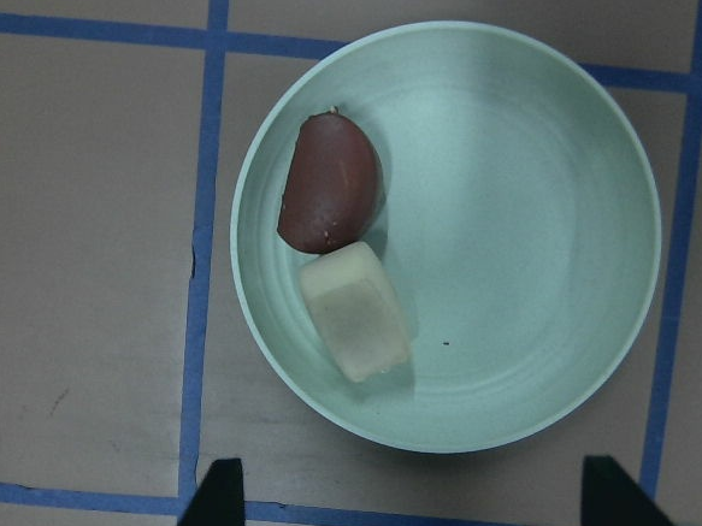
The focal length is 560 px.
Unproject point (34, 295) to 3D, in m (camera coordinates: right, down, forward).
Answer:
(-0.162, 0.017, 0.289)

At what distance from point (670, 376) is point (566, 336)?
6.2 centimetres

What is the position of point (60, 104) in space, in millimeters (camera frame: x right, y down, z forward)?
(-144, -79, 281)

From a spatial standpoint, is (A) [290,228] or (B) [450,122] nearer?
(A) [290,228]

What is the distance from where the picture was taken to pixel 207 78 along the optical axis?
278 millimetres

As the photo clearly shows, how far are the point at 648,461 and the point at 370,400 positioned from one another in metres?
0.15

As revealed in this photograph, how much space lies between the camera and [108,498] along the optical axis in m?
0.30

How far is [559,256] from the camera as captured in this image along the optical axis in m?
0.28

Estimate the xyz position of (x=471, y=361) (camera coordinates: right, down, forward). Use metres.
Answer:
(0.061, 0.050, 0.282)

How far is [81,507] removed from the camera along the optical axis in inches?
11.66

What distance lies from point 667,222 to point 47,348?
0.32 metres

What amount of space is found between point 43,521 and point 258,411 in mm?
130

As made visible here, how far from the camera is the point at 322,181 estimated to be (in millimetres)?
236

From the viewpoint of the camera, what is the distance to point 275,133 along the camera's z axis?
0.26m

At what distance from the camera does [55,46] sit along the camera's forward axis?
10.99 inches

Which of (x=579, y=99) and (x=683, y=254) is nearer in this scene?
(x=579, y=99)

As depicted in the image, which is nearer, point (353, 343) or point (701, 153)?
point (353, 343)

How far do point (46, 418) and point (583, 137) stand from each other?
1.004 ft

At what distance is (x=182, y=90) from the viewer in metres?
0.28

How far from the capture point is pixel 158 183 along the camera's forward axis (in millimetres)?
282

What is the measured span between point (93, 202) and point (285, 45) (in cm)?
12.5
